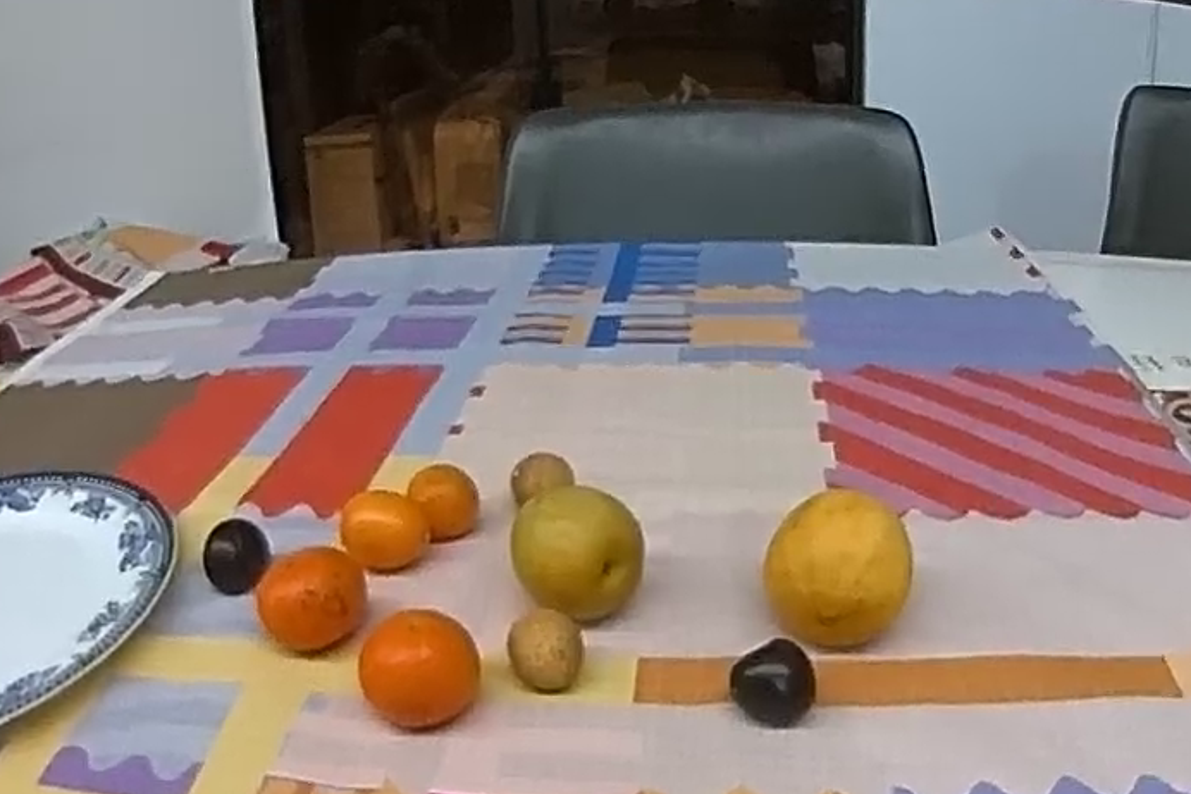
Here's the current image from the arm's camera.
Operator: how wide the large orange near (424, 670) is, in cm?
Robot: Approx. 4.1 cm.
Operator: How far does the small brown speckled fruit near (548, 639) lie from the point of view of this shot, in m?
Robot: Approx. 0.357 m.
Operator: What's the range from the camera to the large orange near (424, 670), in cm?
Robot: Approx. 33.5 cm.
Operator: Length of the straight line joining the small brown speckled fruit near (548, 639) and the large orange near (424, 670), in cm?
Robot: Approx. 4.5 cm.
